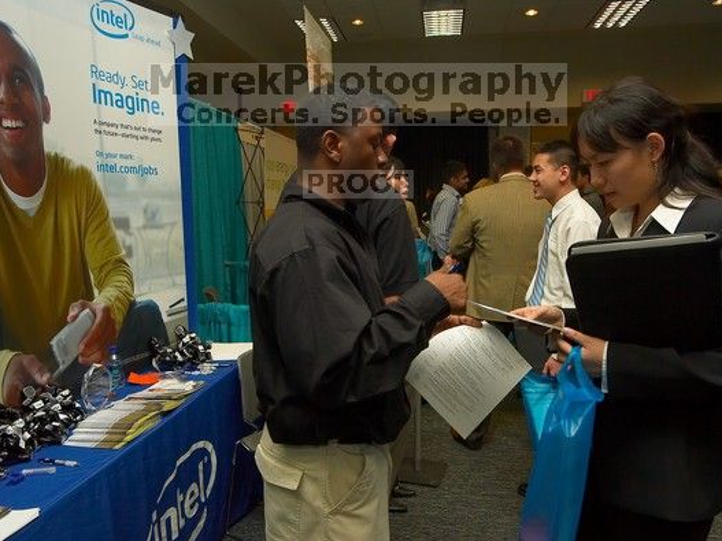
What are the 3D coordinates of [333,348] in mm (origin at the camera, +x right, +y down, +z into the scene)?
(-49, 141, 1045)

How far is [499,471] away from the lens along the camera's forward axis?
3.07 meters

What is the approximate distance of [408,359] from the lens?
113 cm

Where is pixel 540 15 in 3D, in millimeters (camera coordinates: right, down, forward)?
(2189, -3109, 7099)

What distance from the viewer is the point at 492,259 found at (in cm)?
342

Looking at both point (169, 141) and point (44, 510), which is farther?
point (169, 141)

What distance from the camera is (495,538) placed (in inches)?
95.4

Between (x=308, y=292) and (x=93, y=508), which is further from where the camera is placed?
(x=93, y=508)

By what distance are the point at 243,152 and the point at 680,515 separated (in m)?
3.25

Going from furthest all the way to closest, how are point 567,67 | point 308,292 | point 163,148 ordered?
point 567,67 > point 163,148 > point 308,292

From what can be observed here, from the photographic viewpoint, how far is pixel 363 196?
1451mm

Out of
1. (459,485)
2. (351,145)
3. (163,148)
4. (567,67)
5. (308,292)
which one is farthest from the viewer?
(567,67)

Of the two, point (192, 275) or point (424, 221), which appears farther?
point (424, 221)

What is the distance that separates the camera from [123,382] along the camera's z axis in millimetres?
2071

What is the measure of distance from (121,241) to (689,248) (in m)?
1.80

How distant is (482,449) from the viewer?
3.36 metres

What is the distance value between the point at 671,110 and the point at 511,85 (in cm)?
771

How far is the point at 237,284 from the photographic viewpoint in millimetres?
3652

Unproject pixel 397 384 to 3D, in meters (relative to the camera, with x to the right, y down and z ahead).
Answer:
(0.07, 0.22, 1.12)

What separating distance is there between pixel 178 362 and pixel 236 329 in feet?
2.38

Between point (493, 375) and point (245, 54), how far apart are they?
6546 mm

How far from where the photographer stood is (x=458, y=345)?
135 cm

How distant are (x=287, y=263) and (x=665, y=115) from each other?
744 millimetres
